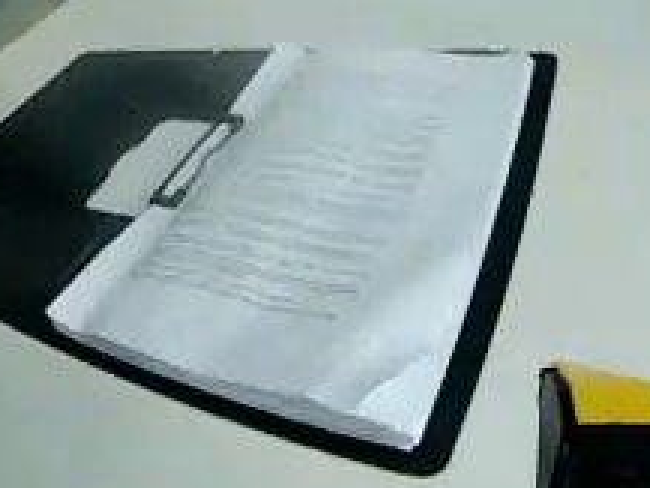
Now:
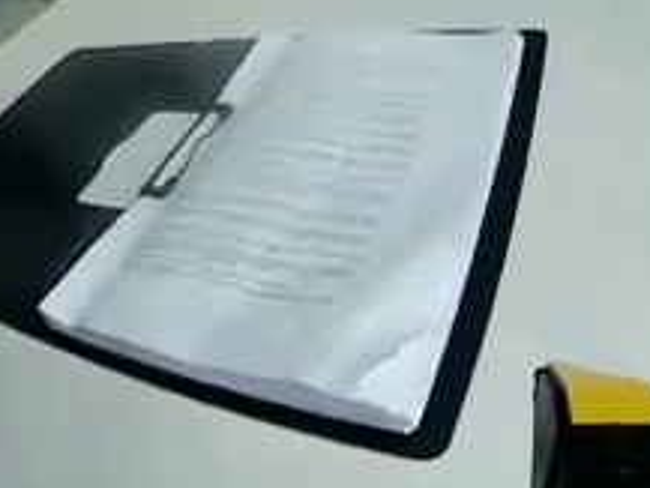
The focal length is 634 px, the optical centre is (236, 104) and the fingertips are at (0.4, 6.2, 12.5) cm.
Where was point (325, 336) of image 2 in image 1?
[330, 352]
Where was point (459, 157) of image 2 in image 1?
[467, 180]
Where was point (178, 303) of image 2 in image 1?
[185, 314]
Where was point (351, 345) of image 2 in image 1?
[356, 363]
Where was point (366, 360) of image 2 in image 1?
[370, 378]
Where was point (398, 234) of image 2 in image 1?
[404, 254]
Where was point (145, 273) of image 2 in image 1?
[153, 283]
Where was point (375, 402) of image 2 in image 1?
[378, 420]
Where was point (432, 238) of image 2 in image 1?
[438, 260]
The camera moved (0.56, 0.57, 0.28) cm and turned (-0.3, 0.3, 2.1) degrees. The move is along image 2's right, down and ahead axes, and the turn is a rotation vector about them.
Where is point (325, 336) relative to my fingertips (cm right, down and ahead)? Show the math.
Match in image 1: (330, 352)
Lens distortion: too large to triangulate
Depth ~ 25.7 cm
Right of the camera ~ 3.8 cm
Down from the camera ~ 10.0 cm
From the fingertips = (right, down, depth) - fingertips = (3.8, 10.0, 25.7) - (0.4, 6.2, 12.5) = (3.4, 3.8, 13.2) cm
Between the fingers? no
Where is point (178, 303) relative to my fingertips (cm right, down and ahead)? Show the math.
Match in image 1: (185, 314)
Lens distortion: too large to triangulate
Depth ~ 30.8 cm
Right of the camera ~ -3.0 cm
Down from the camera ~ 10.1 cm
From the fingertips = (right, down, depth) - fingertips = (-3.0, 10.1, 30.8) - (0.4, 6.2, 12.5) = (-3.4, 3.9, 18.3) cm
Between the fingers? no
